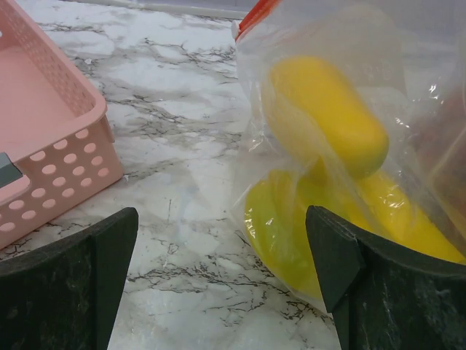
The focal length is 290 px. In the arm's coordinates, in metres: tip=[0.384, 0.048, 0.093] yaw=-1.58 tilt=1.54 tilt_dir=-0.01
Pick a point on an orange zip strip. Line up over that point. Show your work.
Orange zip strip: pixel (255, 14)
Going straight down, the gripper lands at: (220, 268)
Offset right in the picture ≈ 0.026 m
Offset up in the picture ≈ 0.161 m
Picture right, in the arm's axes = (cos(yaw), sin(yaw)) = (cos(-1.58), sin(-1.58)) = (-0.009, -1.000)
Picture up, in the arm's axes = (-sin(yaw), cos(yaw)) = (1.000, -0.009)
Move = offset right × picture right + offset up × picture up = 0.026 × (-0.009, -1.000) + 0.161 × (1.000, -0.009) = (0.161, -0.027) m
New position = tip + move = (0.384, 0.048) + (0.161, -0.027) = (0.545, 0.021) m
Length of the move = √(0.161² + (-0.027)²) = 0.163 m
Lined up before moving (within 0.02 m)? 0.163 ≥ 0.02, so no
